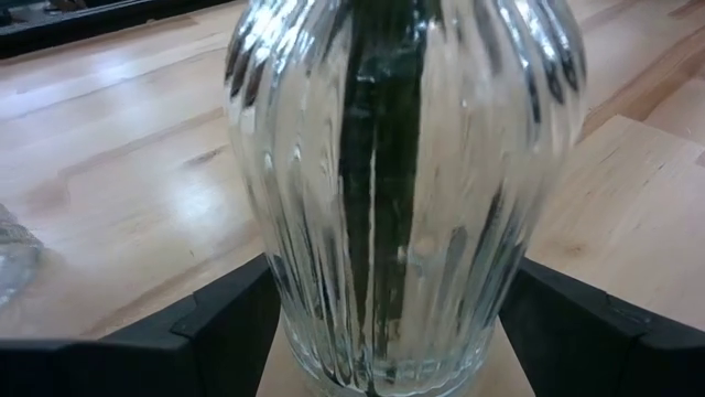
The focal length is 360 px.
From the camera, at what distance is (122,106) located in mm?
240

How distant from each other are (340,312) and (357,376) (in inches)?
0.85

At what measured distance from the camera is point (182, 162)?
0.191 metres

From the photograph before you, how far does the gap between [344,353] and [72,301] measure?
0.374ft

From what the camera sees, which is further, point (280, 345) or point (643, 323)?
point (280, 345)

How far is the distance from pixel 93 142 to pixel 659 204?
29.5 cm

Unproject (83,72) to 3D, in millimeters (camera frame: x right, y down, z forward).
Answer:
(-220, -105, 284)

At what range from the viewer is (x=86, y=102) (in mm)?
248

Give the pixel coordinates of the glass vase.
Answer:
[402, 189]

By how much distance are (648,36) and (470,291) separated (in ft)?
1.056

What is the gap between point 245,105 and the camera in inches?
2.70

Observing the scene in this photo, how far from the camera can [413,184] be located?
0.203 ft

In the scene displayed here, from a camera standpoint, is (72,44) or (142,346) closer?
(142,346)

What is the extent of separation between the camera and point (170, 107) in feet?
0.773

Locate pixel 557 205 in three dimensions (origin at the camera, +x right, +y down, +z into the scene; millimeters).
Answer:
(89, 2, 156)

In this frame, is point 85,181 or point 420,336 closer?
point 420,336

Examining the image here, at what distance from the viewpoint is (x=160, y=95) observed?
0.248m

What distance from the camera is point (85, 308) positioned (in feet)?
0.426
